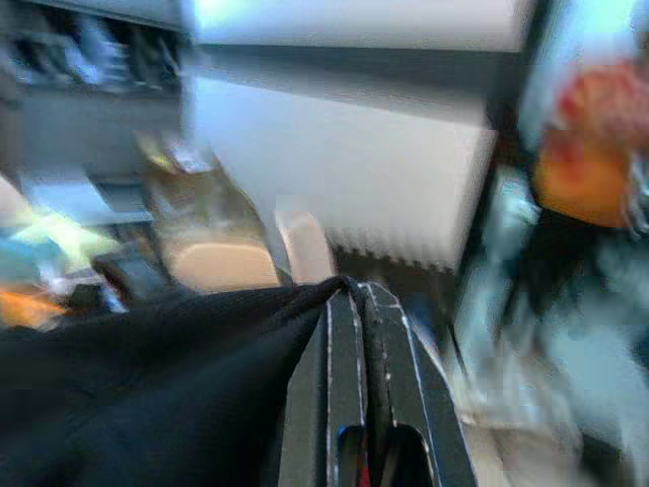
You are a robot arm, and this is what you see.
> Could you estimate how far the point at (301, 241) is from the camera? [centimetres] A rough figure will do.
96cm
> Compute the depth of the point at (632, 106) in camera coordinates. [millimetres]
1035mm
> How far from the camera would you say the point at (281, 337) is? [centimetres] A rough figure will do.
10cm
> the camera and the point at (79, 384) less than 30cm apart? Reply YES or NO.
YES
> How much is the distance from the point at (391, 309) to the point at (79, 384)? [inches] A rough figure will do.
4in
